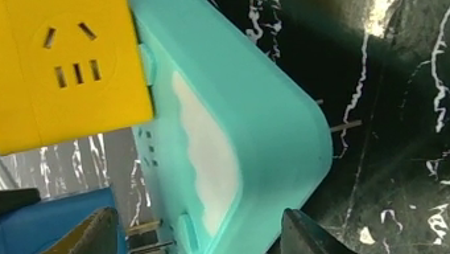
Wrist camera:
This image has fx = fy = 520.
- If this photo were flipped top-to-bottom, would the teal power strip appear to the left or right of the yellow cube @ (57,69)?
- right
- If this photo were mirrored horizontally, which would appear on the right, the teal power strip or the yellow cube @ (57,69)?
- the yellow cube
